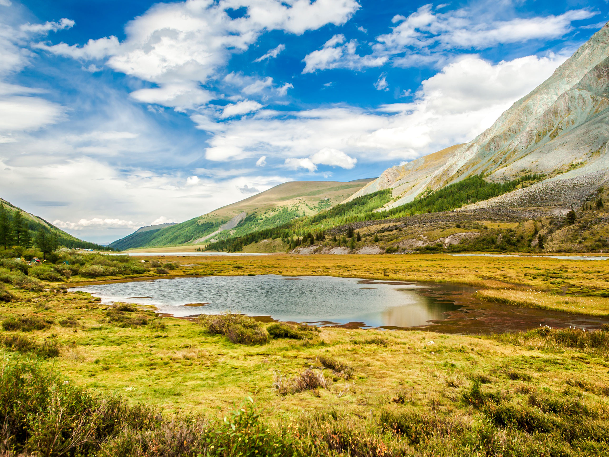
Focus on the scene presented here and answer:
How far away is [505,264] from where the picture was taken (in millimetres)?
57938

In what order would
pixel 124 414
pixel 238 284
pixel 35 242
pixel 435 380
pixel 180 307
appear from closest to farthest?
1. pixel 124 414
2. pixel 435 380
3. pixel 180 307
4. pixel 238 284
5. pixel 35 242

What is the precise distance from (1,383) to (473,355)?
51.6ft

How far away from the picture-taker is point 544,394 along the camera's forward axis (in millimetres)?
7992

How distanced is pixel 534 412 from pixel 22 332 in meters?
21.2

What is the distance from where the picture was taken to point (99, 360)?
1180 centimetres

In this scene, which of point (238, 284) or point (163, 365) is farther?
point (238, 284)

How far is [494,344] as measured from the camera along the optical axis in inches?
581

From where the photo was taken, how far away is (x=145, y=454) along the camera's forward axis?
4410 millimetres

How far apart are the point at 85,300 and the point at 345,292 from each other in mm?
28977

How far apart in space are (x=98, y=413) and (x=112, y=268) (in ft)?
214

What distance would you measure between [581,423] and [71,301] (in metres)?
35.9

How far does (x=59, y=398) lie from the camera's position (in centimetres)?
511

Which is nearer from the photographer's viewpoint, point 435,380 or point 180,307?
point 435,380

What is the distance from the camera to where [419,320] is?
22484 millimetres

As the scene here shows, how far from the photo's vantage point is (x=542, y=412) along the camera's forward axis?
685cm

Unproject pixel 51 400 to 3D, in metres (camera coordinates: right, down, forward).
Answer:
(-4.52, 3.08, 5.04)

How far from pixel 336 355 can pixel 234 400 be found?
20.7 ft

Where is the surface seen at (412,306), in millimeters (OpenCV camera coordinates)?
(10519, 7636, 27531)

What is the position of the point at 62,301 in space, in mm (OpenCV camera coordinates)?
(-22896, 6890, 26625)

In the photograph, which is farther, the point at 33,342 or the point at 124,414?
the point at 33,342

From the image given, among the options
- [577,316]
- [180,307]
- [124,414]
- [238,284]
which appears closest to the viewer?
[124,414]

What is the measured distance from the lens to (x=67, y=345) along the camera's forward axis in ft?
43.4
